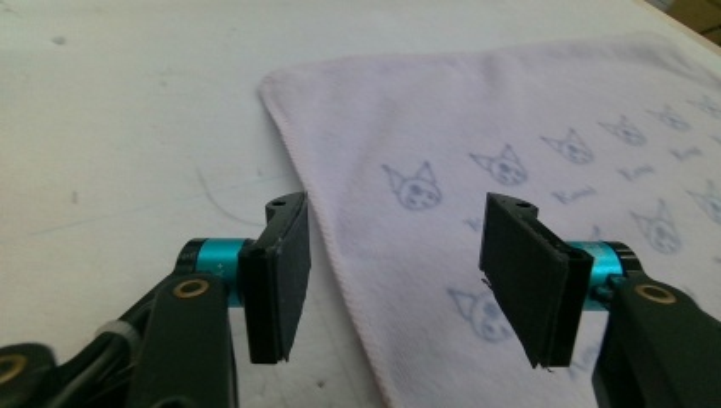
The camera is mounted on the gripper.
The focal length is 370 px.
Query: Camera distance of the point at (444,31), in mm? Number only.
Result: 267
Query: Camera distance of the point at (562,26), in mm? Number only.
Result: 317
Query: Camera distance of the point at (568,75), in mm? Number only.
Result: 265
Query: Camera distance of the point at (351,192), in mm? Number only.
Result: 159
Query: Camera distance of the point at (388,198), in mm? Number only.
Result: 162
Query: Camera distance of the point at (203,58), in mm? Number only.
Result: 194
